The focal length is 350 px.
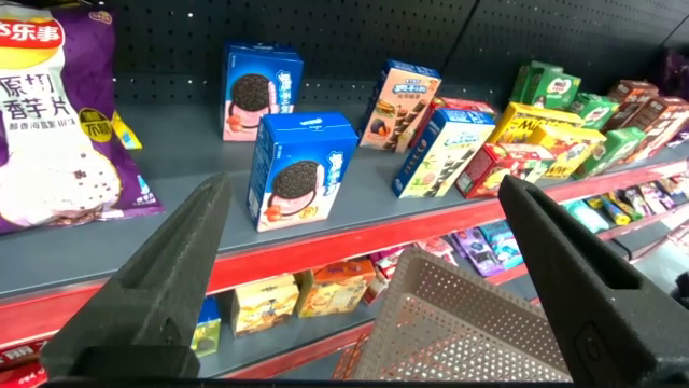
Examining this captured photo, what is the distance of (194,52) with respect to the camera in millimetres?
519

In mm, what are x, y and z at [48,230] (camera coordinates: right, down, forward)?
(-297, 40, 354)

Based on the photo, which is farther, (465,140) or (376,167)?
(376,167)

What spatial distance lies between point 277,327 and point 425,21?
0.707 meters

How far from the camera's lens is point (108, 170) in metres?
0.347

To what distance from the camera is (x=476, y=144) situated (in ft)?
1.649

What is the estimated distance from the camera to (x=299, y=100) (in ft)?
2.200

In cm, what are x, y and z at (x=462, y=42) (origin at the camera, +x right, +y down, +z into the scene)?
(25.1, -30.9, 72.8)

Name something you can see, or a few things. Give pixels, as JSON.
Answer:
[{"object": "mesh cart basket", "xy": [463, 323]}]

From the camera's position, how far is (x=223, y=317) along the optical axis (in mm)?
756

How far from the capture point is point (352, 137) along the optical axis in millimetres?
382

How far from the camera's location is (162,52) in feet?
1.634

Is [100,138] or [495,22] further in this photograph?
[495,22]

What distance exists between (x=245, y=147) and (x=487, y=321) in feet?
1.577

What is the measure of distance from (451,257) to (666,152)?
73.8 centimetres

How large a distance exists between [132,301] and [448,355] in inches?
21.98

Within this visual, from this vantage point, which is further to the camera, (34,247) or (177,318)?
(34,247)

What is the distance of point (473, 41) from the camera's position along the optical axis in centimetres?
73.7
